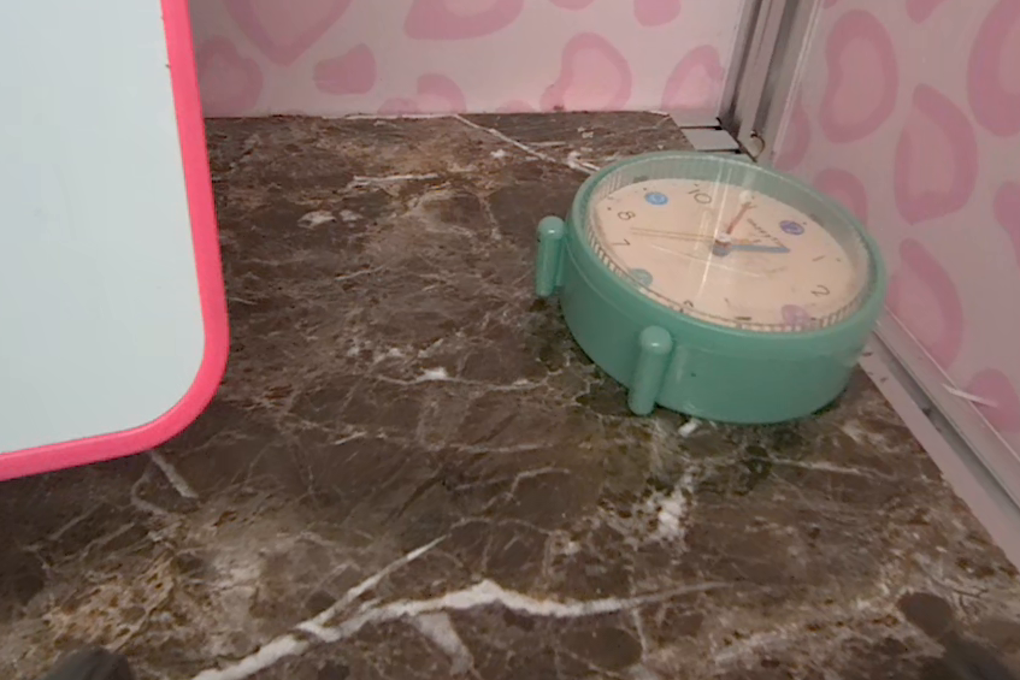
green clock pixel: (724, 279)
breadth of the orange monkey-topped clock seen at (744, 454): Orange monkey-topped clock not visible
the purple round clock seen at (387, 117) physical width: No purple round clock in view
